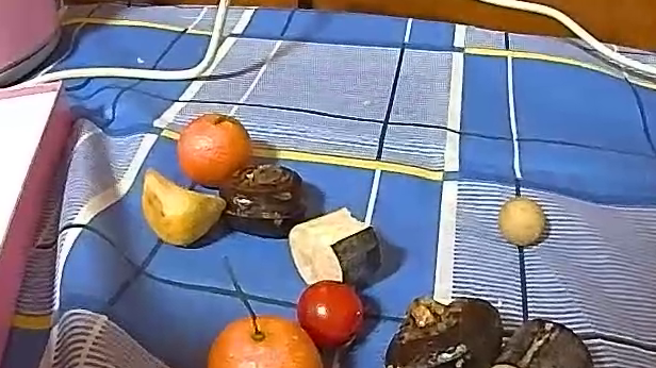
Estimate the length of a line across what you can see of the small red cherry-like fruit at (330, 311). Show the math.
Actual size ≈ 2.8 cm
Endpoints: (310, 285), (354, 340)
Size in pixels = √((354 - 310)² + (340 - 285)²) = 70 px
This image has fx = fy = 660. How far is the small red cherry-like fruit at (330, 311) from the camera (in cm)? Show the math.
Depth = focal length · actual size / size in pixels = 660 · 2.8 / 70 = 26.4 cm
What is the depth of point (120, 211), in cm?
30.7
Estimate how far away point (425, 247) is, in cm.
31.5
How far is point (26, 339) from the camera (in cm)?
24.2
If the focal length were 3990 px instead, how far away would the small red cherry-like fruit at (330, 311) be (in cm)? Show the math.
Depth = focal length · actual size / size in pixels = 3990 · 2.8 / 70 = 159.6 cm
